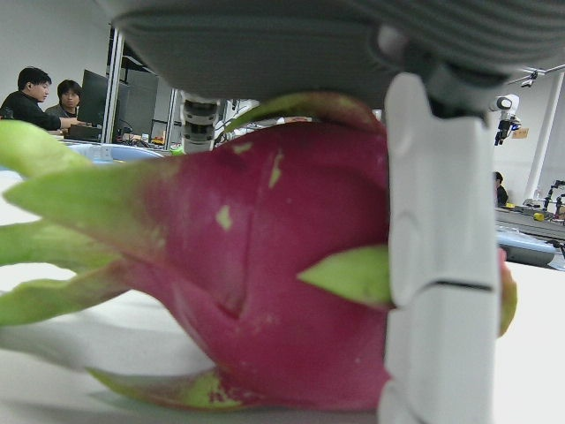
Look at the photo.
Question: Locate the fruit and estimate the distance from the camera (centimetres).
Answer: column 265, row 265, 9.8 cm

